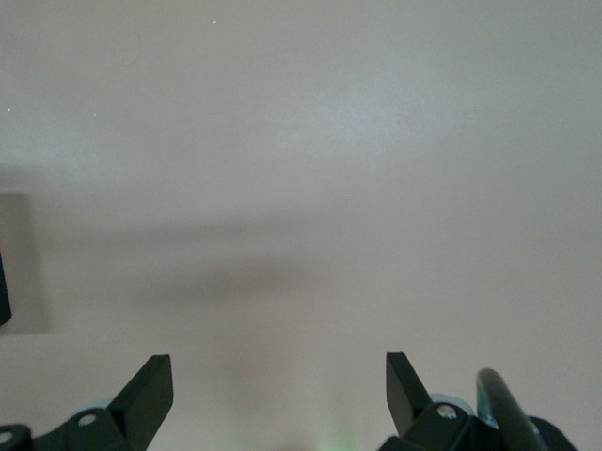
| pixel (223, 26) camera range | 0.552 m |
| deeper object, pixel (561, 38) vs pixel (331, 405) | Pixel (331, 405) |
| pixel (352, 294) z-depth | 0.628 m |
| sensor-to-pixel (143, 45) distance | 0.558 m |
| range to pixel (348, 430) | 0.677 m |
